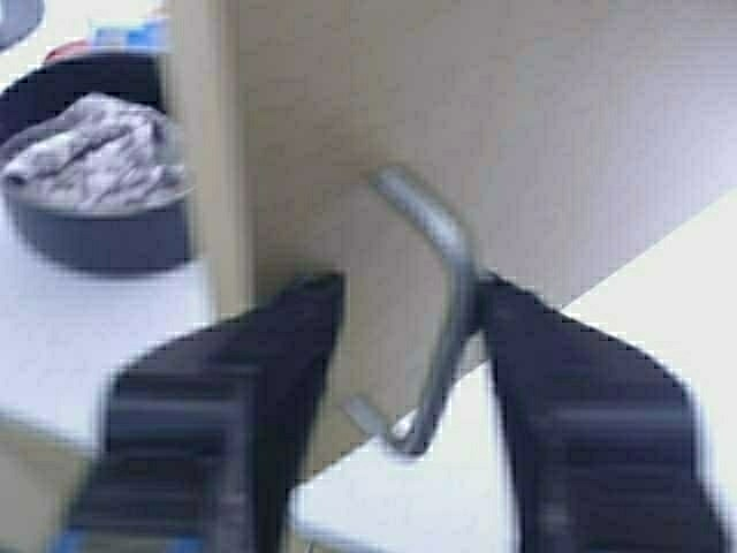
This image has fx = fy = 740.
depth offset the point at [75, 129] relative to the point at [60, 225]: 0.086m.
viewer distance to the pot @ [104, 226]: 0.547m.
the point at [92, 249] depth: 0.564m.
